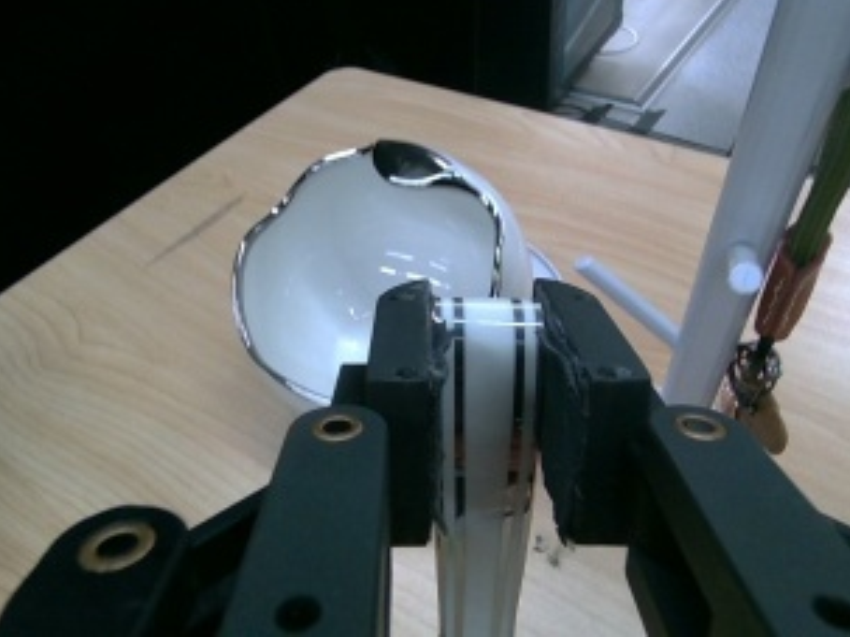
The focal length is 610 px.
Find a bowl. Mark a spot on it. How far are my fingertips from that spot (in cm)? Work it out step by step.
Where the fingertips would meet: at (481, 335), depth ~ 11.2 cm
Bowl: at (388, 220), depth ~ 30.2 cm
Forward = object depth - fingertip depth = 30.2 - 11.2 = 19.0 cm
Right of the fingertips ~ -3.1 cm
Down from the fingertips ~ -4.6 cm
Total distance = sqrt(forward**2 + right**2 + down**2) = sqrt(19.0**2 + (-3.1)**2 + (-4.6)**2) = 19.8 cm
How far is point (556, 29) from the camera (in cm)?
141.8
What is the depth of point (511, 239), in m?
0.246
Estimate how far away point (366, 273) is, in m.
0.318
